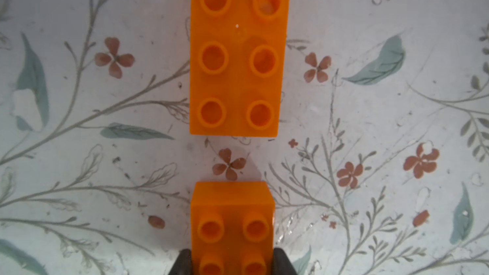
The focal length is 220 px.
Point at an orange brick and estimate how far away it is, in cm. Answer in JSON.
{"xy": [231, 207], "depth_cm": 7.9}
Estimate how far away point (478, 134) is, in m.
0.102
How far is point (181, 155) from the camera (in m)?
0.096
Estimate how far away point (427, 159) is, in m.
0.103
